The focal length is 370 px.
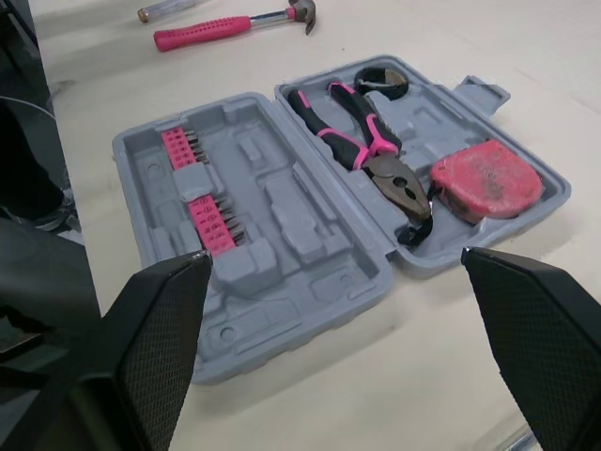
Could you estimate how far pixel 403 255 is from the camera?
8.07 inches

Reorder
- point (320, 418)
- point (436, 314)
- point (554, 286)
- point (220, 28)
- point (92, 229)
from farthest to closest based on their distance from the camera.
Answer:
point (220, 28) → point (92, 229) → point (436, 314) → point (320, 418) → point (554, 286)

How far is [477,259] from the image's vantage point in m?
0.095

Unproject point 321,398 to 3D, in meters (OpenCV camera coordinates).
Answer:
(0.008, 0.080, 0.172)

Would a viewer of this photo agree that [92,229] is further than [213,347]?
Yes

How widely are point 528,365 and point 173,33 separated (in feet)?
1.408

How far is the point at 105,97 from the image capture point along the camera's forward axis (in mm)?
345

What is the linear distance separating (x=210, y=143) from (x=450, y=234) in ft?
0.599

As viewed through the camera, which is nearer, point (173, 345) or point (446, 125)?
point (173, 345)

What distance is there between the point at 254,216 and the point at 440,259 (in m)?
0.114

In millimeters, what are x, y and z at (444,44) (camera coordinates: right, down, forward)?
(143, -188, 373)

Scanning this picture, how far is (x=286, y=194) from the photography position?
0.239 m

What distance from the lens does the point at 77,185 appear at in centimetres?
27.2

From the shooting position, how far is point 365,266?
20.5 cm

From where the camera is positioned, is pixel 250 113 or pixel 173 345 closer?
pixel 173 345

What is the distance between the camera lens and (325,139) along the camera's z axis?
0.267m

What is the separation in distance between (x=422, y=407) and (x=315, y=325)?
0.198 ft

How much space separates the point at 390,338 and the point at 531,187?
12.7 centimetres

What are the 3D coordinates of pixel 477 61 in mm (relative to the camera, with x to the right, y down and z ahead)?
(165, -159, 350)

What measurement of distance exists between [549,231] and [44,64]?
499 millimetres

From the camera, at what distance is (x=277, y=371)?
0.181 metres

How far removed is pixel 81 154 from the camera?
295 millimetres

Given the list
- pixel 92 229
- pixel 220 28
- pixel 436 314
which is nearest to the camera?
pixel 436 314
